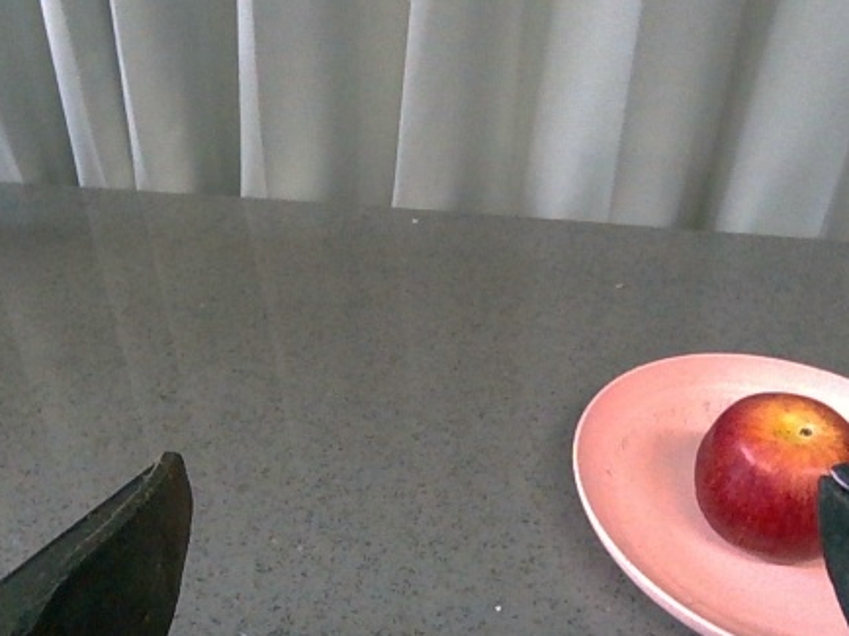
Q: A stop to keep the apple from being shoved away by the gripper should go on which side of the apple, right or left, in the camera's view?
A: right
Q: If you covered the half of the photo that doesn't show the part of the plate @ (642, 490), which half would stay visible, left or right?
A: right
Q: Is a leftward sweep from the image centre the one that risks meeting the apple?
A: no
